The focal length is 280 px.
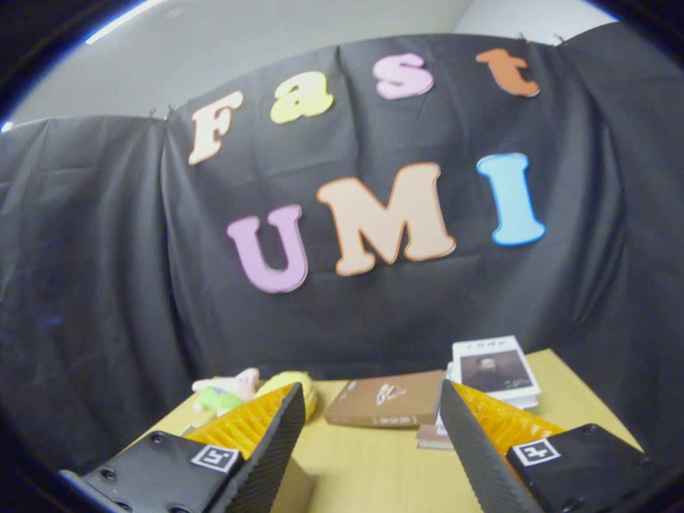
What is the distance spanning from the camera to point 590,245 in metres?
0.612

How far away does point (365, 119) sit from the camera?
83.6 centimetres

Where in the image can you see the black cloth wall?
(80,261)

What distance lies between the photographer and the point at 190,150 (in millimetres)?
1046

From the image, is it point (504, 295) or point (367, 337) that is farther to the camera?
point (367, 337)

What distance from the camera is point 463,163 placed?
75.9 cm

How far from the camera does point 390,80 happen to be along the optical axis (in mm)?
769

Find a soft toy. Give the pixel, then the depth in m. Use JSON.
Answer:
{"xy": [225, 393], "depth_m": 0.645}

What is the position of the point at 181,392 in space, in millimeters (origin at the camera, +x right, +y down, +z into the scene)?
(-733, 647, 934)

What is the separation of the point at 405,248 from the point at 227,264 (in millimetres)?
665

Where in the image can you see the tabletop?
[377, 490]

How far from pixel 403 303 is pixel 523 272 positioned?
410 millimetres

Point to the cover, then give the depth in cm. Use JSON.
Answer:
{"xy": [494, 371], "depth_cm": 46.2}

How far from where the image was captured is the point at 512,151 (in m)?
0.693

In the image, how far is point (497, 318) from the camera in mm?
763

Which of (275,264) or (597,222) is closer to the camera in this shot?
(597,222)

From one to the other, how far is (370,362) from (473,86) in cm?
117.7

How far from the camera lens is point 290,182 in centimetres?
93.1

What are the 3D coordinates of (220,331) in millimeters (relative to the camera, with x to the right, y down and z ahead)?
(-511, 342, 1039)

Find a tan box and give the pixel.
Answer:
(288, 507)

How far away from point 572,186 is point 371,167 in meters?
0.649

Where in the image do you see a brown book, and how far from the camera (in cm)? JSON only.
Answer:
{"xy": [386, 398], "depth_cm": 55.4}
